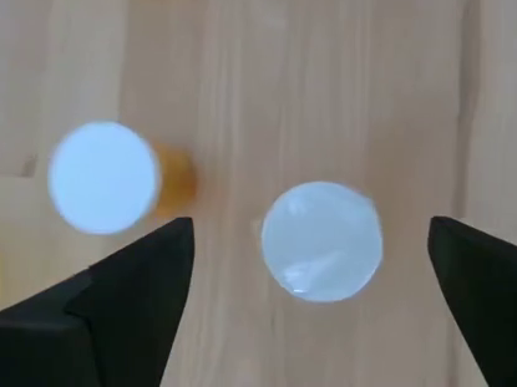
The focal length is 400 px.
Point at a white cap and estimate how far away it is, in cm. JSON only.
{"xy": [104, 174], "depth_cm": 16.0}
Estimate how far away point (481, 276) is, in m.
0.08
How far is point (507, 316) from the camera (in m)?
0.08
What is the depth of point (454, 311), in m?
0.10
